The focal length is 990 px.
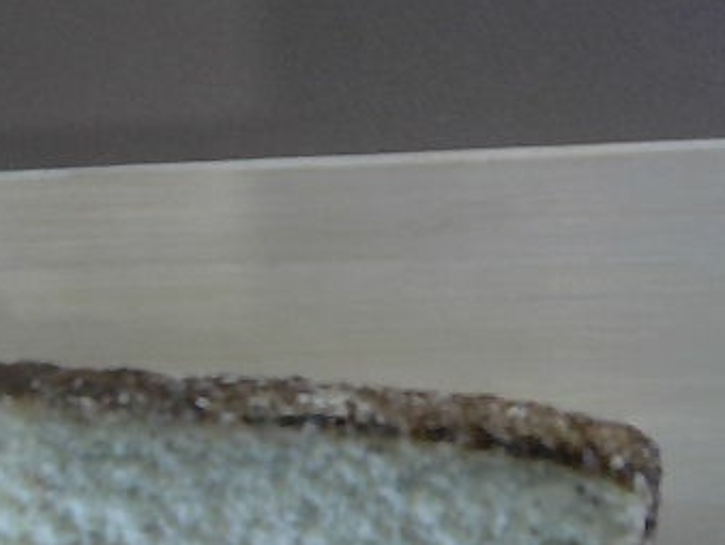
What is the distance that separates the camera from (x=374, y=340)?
0.503 ft

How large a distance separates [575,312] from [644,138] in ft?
0.102

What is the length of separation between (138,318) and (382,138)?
0.159 feet

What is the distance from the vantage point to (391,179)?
0.496ft

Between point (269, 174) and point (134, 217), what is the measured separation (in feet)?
0.074

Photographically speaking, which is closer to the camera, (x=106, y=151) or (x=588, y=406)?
(x=588, y=406)

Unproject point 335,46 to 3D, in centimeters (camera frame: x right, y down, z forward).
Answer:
(-0.4, -3.7, 16.3)

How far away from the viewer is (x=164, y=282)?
0.520 ft

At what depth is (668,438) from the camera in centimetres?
14.7

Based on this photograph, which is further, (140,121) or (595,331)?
(140,121)

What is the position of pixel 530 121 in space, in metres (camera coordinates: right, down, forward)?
(0.027, -0.024, 0.158)

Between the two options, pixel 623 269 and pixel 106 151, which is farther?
pixel 106 151

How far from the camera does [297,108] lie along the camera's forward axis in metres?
0.165

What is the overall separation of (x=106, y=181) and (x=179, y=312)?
0.024 metres

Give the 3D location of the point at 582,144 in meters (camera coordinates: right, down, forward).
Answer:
(0.035, -0.020, 0.156)

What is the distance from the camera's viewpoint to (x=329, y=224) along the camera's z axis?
0.153 meters

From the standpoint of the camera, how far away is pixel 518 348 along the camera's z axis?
0.149 metres

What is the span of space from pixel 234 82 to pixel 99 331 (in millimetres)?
46

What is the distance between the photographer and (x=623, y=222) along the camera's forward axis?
0.145m

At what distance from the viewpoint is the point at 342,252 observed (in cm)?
15.3

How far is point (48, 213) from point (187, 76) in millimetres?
32
